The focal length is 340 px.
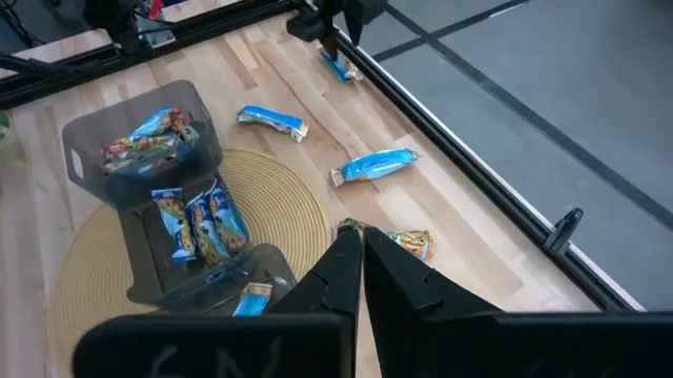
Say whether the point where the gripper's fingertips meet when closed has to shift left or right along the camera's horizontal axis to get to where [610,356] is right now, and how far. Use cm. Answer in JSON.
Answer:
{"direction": "right", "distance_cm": 1.8}

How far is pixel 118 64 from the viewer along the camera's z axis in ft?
2.248

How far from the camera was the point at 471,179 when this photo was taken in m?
0.508

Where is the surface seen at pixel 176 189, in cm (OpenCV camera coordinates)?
(-23.4, 0.5, 50.5)

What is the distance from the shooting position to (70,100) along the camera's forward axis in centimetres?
64.6

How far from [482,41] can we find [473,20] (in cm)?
23.3

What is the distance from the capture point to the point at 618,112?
171.7cm

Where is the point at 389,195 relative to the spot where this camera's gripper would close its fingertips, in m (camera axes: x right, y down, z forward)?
(0.071, -0.004, 0.393)

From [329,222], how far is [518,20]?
2.375m

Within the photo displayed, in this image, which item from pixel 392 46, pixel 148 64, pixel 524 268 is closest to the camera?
pixel 524 268

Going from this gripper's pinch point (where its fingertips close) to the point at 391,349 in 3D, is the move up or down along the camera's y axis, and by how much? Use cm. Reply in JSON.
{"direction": "down", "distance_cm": 1.8}

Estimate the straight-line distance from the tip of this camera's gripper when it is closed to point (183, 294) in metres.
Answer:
0.334

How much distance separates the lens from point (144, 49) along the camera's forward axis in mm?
698

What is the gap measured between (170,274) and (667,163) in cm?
204.5

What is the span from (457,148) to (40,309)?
24.08 inches

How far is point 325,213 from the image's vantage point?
0.489 metres

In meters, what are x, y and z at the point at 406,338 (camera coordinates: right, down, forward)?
(0.014, 0.030, 0.066)

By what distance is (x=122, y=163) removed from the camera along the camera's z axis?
1.692 feet

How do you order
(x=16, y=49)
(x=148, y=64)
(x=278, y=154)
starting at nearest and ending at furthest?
1. (x=278, y=154)
2. (x=148, y=64)
3. (x=16, y=49)

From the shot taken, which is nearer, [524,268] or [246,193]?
[524,268]

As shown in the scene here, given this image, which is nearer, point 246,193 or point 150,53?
point 246,193

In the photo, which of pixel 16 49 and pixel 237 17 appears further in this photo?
pixel 16 49

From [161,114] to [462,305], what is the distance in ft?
1.882

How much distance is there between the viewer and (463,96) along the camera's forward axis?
5.970ft

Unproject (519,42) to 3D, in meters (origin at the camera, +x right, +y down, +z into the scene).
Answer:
(1.134, -0.877, 2.068)

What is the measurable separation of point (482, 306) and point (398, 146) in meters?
0.504

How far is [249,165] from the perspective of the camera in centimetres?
54.2
